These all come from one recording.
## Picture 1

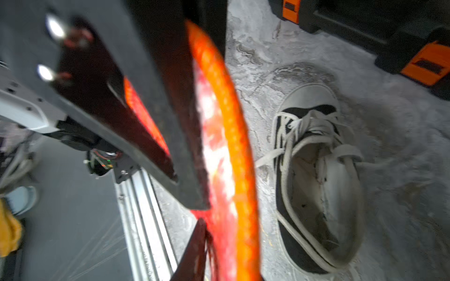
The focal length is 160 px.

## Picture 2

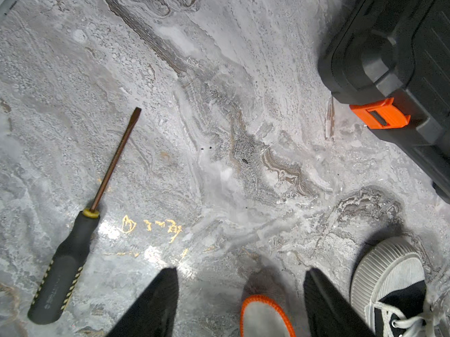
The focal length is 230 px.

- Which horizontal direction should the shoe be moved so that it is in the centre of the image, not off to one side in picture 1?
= left
